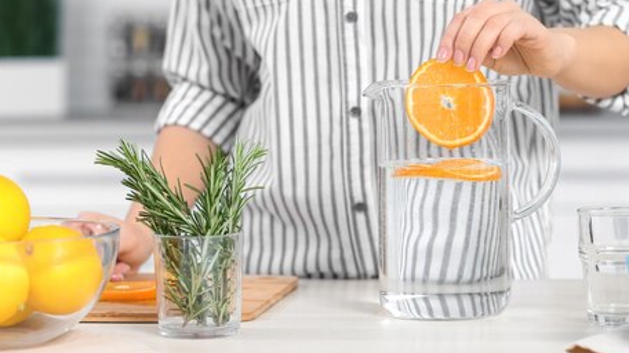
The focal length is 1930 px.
1. Tell me if the glass pitcher would slide into a 0.2 ft opening without touching the sides. Write 1 for yes and 0 for no.
0
2. If I set the glass pitcher beside the orange at x=453, y=170, which one is bigger?
the glass pitcher
3. Looking at this photo, what's the depth of the drinking glass with rosemary at x=193, y=236? Round it.
approximately 5 ft
4. So how far away from us is the glass pitcher in this picture? Round it.
approximately 5 ft
